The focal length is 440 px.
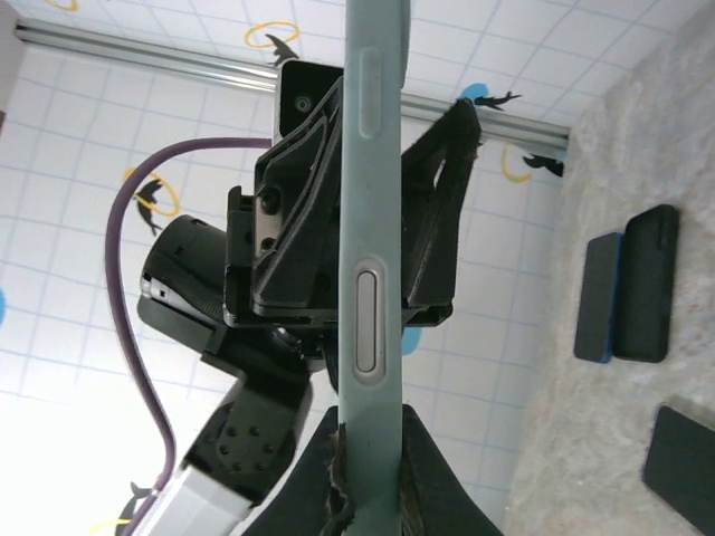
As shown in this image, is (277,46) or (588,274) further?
(277,46)

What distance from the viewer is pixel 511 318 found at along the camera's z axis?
0.731 metres

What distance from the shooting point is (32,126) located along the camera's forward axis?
2.447ft

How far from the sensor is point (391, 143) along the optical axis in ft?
0.259

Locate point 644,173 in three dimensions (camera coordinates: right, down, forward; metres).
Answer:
(0.307, -0.103, 0.471)

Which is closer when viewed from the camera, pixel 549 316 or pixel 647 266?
pixel 647 266

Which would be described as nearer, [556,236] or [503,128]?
[556,236]

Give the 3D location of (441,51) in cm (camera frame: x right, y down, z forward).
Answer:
(11.3, -30.5, 61.1)

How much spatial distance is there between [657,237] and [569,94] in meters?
0.327

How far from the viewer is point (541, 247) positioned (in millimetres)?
745

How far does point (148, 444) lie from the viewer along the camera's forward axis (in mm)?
703

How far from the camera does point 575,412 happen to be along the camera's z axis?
1.665 feet

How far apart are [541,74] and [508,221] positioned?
0.780ft

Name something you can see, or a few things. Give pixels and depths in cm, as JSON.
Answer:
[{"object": "phone case", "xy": [369, 168], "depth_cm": 7.8}]

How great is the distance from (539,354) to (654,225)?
0.278 meters

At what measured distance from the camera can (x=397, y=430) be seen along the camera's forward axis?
73 millimetres

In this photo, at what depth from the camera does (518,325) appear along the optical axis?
2.394 ft

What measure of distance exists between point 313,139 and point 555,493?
541mm
